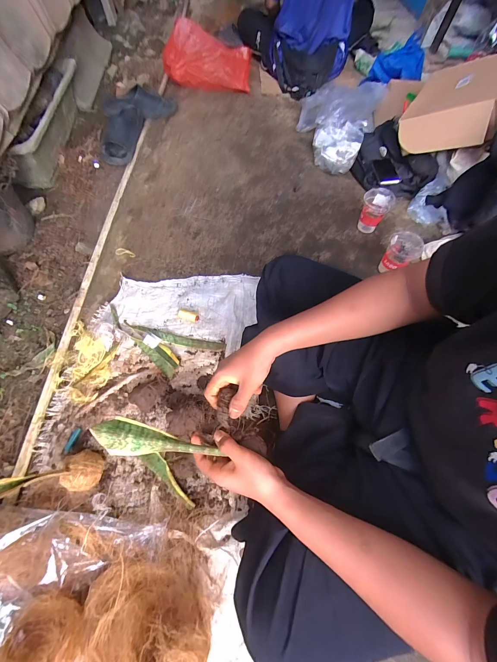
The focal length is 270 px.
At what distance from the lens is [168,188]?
1.009 meters

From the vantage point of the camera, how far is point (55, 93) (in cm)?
89.7

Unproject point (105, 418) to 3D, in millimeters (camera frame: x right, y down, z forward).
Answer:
(-338, 207, 648)

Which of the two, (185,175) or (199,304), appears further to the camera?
(185,175)

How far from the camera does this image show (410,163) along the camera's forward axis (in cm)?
98.6

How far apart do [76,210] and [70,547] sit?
0.932 metres

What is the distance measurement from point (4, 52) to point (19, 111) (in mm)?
116

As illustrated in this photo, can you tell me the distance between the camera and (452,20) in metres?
1.533

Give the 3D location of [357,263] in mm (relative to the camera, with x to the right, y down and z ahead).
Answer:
(355, -219, 894)

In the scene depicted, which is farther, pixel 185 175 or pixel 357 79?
pixel 357 79

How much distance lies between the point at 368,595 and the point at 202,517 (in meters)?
0.347

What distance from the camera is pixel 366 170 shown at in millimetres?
1043

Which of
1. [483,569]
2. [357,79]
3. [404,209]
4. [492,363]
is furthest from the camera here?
[357,79]

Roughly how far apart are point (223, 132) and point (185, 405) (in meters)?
1.129

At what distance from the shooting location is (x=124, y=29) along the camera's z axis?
3.909 ft

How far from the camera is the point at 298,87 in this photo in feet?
4.201

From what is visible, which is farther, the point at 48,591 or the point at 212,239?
the point at 212,239

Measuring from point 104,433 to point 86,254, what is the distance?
723 mm

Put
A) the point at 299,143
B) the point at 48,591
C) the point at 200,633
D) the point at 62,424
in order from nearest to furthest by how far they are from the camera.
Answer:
the point at 200,633
the point at 48,591
the point at 62,424
the point at 299,143

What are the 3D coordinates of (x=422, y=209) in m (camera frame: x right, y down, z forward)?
(0.612, -0.428, 0.967)

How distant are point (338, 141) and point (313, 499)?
3.831 ft

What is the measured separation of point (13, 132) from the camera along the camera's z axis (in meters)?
0.672

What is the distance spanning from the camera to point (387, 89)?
4.009 ft
